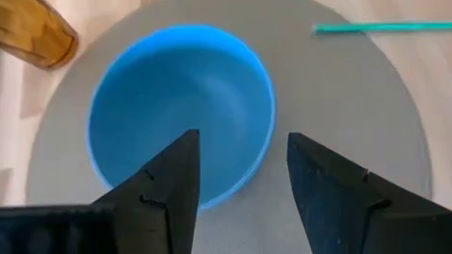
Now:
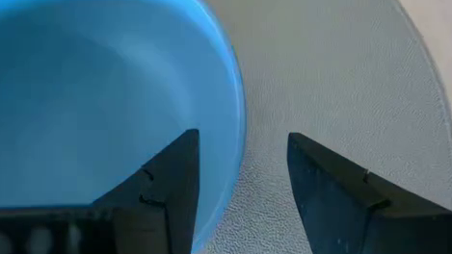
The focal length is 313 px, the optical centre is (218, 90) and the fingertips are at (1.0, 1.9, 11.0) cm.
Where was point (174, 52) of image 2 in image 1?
[238, 86]
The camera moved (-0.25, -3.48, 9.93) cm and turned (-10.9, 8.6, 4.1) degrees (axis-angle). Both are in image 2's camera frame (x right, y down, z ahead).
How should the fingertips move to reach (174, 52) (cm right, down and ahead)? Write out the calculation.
In image 1: (238, 86)
Lens distortion: small
Corrected for the turn = (238, 86) rotated by (10.9, -8.6, -4.1) degrees = (188, 26)
Parallax in y = 26 - 52 = -26 px
Pixels from centre = 26 - 90 = -64 px
Depth = (focal length * move down - pixels from centre * move ahead) / parallax = (313 * (-3.48) - (-64) * 9.93) / (-26) = (-1089.24 - (-635.52)) / (-26) = -453.72 / (-26) = 17.5 cm
Right of the camera = (x - centre x) * depth / focal length = (174 - 218) * 17.5 / 313 = -2.5 cm
Down from the camera = (y - centre y) * depth / focal length = (52 - 90) * 17.5 / 313 = -2.1 cm
Offset = (right, down, depth) - fingertips = (-2.5, -2.1, 17.5) - (1.0, 1.9, 11.0) = (-3.5, -4.0, 6.5) cm
Is that point where the fingertips would close? no
